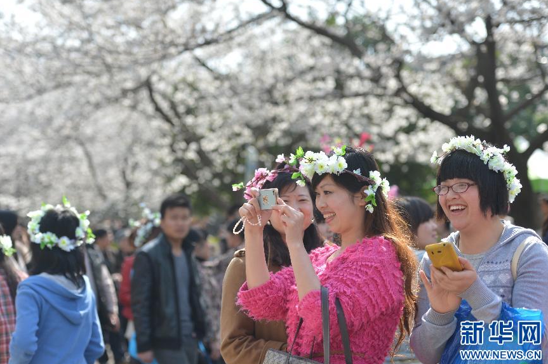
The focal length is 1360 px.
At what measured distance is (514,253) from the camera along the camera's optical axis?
518cm

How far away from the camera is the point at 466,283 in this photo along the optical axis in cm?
480

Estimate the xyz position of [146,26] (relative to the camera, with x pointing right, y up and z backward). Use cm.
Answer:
(-197, 240, -2097)

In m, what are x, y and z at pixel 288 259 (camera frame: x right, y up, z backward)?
(0.07, -0.38, -6.65)

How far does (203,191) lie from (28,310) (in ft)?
79.6

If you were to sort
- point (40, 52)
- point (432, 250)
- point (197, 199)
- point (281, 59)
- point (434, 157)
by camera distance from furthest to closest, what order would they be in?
1. point (197, 199)
2. point (281, 59)
3. point (40, 52)
4. point (434, 157)
5. point (432, 250)

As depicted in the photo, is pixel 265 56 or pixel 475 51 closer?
pixel 475 51

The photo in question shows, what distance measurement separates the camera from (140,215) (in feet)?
159

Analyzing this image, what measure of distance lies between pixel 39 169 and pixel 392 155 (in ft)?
55.0

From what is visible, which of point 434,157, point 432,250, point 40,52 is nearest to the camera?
point 432,250

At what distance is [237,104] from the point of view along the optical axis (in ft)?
86.0

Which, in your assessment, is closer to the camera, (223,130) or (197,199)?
(223,130)

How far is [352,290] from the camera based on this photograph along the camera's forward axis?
507cm

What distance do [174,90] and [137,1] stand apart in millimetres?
14810

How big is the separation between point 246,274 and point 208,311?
5999 mm

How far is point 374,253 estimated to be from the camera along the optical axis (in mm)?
5265

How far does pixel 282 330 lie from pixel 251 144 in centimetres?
2709

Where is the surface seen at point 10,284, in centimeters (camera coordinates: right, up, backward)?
(-170, -66, -880)

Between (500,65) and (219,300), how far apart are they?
1373 cm

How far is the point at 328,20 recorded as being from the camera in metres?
23.3

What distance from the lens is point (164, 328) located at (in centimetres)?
1048

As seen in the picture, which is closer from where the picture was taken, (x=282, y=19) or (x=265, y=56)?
(x=282, y=19)

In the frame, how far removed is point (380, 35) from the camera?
23.1 metres
